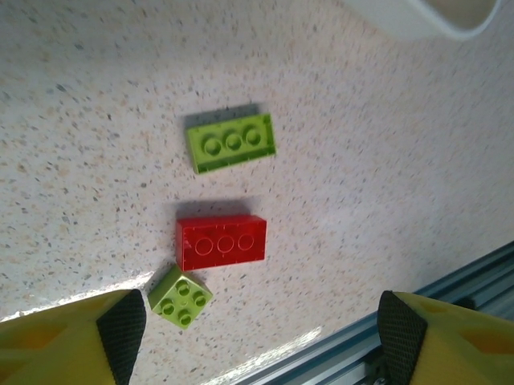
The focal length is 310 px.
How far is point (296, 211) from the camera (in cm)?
27.3
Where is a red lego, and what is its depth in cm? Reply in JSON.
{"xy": [214, 241], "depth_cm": 21.8}
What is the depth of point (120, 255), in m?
0.21
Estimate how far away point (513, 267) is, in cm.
48.1
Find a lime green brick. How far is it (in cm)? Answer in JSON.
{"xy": [238, 140], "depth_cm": 22.6}
